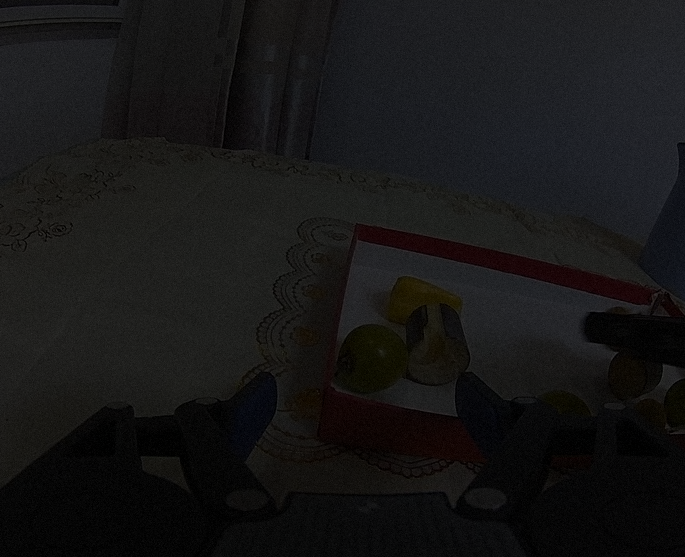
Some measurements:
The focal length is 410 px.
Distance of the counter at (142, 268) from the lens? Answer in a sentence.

The depth is 27.0 centimetres.

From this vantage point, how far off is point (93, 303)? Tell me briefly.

Roughly 22.4 centimetres.

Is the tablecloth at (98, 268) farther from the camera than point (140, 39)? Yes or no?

No

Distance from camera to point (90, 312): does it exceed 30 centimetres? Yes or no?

No

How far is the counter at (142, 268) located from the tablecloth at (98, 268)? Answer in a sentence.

They're about 3.4 centimetres apart.

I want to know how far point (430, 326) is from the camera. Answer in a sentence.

That's 21.2 centimetres.

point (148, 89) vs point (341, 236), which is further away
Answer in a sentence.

That's point (148, 89).

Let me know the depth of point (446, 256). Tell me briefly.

Roughly 32.2 centimetres.

